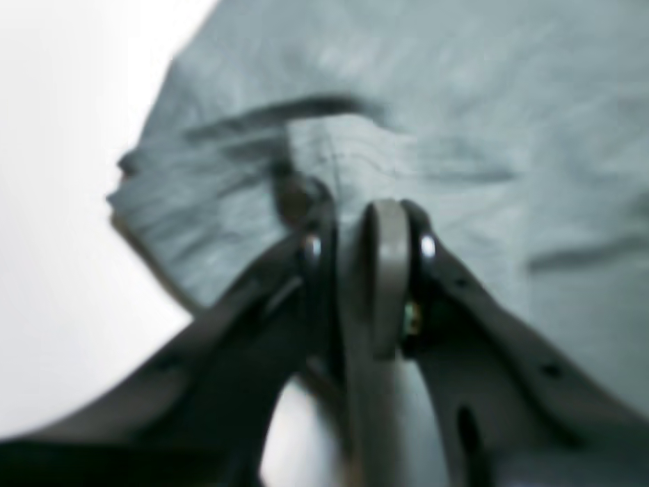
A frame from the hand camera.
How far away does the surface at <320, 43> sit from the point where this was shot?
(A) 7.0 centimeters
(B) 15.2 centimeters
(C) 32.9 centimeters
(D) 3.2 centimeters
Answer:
B
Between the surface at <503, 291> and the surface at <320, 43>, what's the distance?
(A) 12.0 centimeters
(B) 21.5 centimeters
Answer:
A
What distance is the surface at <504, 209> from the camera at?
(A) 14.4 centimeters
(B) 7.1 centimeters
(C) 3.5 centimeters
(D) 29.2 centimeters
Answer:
A
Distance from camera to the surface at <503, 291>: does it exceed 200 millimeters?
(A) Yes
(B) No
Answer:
B
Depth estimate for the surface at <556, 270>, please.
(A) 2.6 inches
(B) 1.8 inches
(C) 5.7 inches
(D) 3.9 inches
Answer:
C
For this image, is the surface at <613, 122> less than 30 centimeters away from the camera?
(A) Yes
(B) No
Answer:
A
